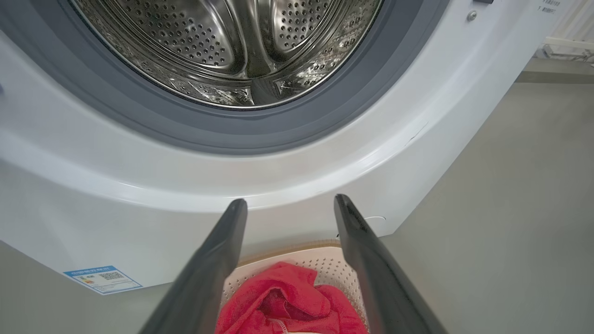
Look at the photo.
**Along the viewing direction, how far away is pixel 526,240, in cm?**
Close to 51.2 centimeters.

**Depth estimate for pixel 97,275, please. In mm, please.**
Looks like 310 millimeters.

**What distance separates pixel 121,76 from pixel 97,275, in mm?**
299 millimeters or so.

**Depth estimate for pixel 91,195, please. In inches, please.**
Pixel 91,195 sits about 7.9 inches away.

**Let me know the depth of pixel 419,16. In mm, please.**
Roughly 181 millimeters from the viewpoint.

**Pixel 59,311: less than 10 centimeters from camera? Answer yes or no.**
no

